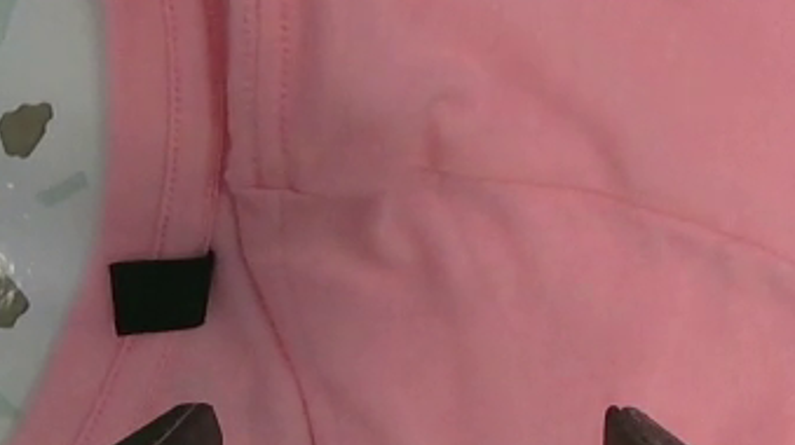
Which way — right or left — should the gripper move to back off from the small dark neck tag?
right
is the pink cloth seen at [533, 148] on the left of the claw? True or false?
false
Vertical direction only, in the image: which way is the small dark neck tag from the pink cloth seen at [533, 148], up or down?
down
